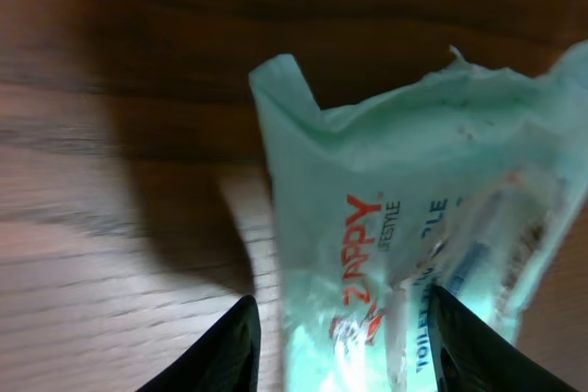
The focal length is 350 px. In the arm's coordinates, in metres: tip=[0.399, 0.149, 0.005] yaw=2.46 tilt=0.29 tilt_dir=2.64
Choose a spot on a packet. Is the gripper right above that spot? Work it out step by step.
Packet: at (432, 175)
Spot straight below the gripper: (325, 302)
Offset right in the picture ≈ 0.029 m
Offset up in the picture ≈ 0.037 m
Picture right, in the arm's axes = (cos(yaw), sin(yaw)) = (cos(2.46), sin(2.46)) = (-0.777, 0.630)
Picture up, in the arm's axes = (-sin(yaw), cos(yaw)) = (-0.630, -0.777)
Move = offset right × picture right + offset up × picture up = 0.029 × (-0.777, 0.630) + 0.037 × (-0.630, -0.777) = (-0.046, -0.010) m
New position = tip + move = (0.399, 0.149) + (-0.046, -0.010) = (0.353, 0.139) m
Distance to move = √((-0.046)² + (-0.010)²) = 0.047 m
Lined up (within 0.02 m)? 0.047 ≥ 0.02, so no
